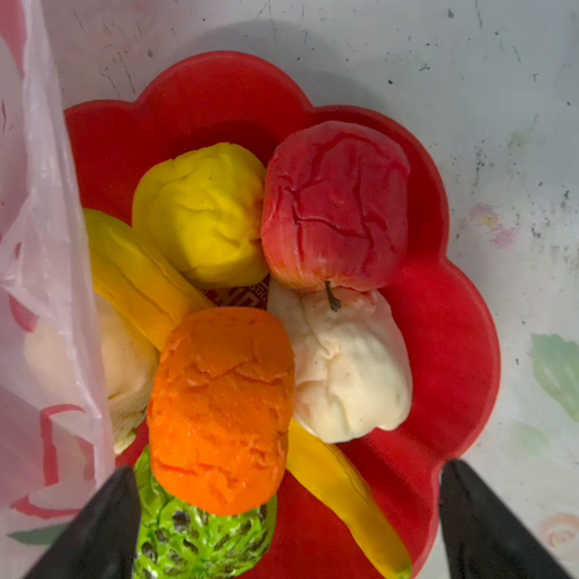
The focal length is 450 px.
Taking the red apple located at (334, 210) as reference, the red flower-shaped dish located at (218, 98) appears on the left side in the photo.
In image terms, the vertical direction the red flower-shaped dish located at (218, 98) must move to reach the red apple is down.
